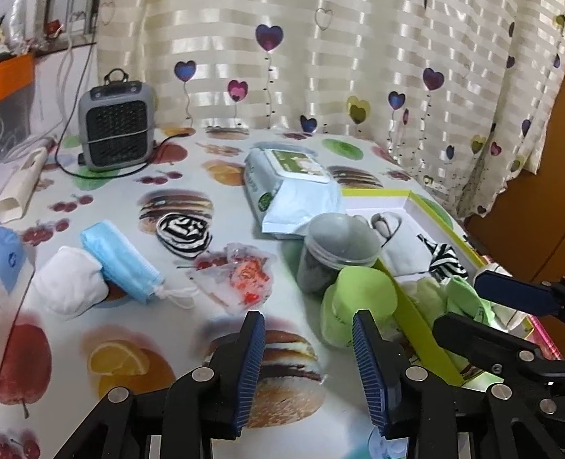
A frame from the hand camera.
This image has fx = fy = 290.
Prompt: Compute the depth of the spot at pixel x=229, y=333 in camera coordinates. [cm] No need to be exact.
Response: ~23 cm

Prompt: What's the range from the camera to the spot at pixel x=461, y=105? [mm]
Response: ~687 mm

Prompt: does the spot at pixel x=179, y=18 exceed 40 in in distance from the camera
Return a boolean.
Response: False

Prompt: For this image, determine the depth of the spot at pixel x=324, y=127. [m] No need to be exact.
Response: ~0.68 m

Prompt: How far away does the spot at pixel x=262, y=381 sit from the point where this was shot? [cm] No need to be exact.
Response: ~20 cm

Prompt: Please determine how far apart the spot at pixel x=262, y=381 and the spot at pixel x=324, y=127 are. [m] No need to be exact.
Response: ~0.62 m

